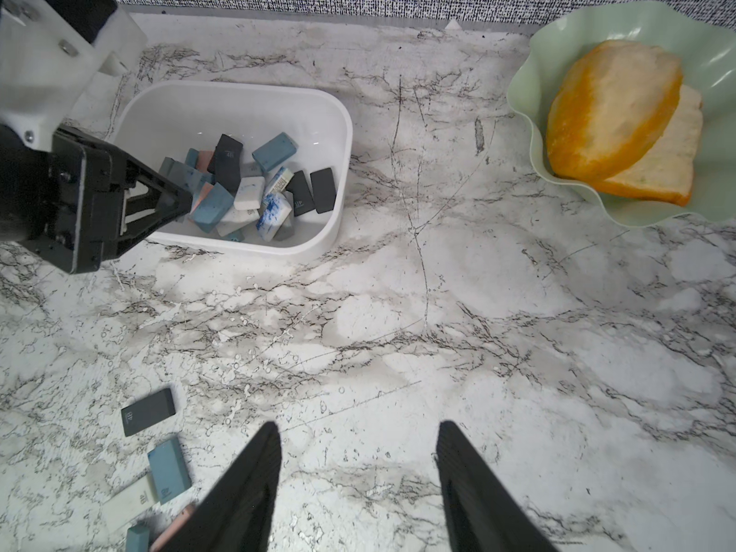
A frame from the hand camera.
Ignoring sideways offset, the slate-blue block eraser @ (165, 458) is ahead of the fingertips along the gripper's axis by 117 millimeters.
The straight-line distance between the gripper tips and the black eraser @ (152, 409) is 295 millimeters.
The along-axis distance from the fingertips to the blue eraser @ (278, 150) works out to 312 millimeters.
